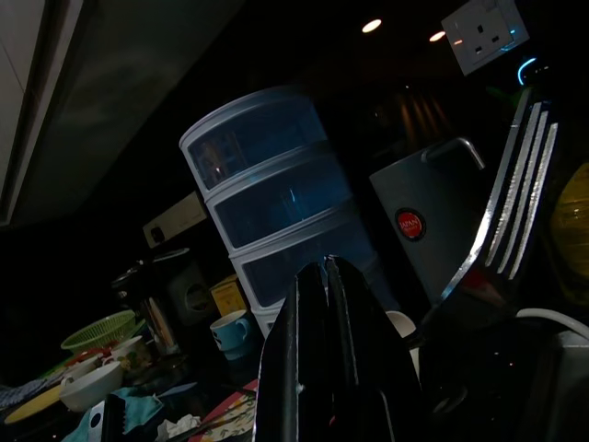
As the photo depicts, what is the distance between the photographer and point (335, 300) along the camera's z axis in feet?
0.268

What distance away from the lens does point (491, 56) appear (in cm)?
46.1

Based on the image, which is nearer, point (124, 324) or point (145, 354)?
point (145, 354)

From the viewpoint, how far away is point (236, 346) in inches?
29.23

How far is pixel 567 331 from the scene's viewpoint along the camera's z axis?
0.414m

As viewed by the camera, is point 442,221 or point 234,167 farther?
point 234,167

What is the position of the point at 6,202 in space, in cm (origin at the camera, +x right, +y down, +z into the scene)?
(-85.9, -3.4, 108.7)

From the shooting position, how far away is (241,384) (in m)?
0.613

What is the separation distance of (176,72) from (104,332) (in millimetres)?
1049

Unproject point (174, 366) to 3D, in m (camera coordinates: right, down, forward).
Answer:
(-0.260, 0.326, 0.780)

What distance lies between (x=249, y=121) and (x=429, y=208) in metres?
0.276

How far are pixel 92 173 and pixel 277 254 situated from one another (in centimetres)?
86.0

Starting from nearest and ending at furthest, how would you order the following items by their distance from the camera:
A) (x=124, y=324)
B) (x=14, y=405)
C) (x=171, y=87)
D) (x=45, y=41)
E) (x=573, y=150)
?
(x=573, y=150) → (x=45, y=41) → (x=171, y=87) → (x=14, y=405) → (x=124, y=324)

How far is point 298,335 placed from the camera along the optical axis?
0.245 feet

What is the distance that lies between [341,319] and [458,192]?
0.418 m

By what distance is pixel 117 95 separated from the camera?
2.547 ft

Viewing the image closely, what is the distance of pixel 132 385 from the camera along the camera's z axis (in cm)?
82.2

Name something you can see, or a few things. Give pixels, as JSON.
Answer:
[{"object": "fork", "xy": [516, 203]}]
